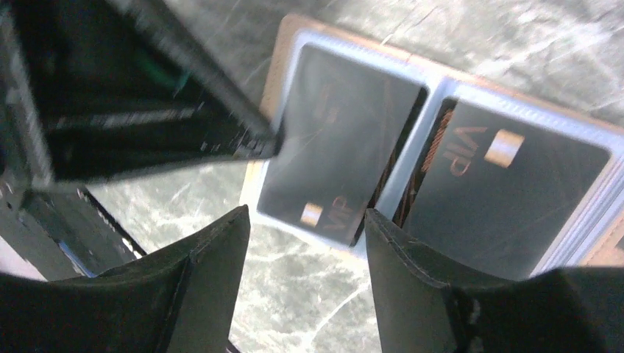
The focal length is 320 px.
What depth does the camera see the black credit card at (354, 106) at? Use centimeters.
13.6 cm
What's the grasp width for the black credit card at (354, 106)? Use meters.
0.054 m
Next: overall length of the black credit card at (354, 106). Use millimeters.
83 mm
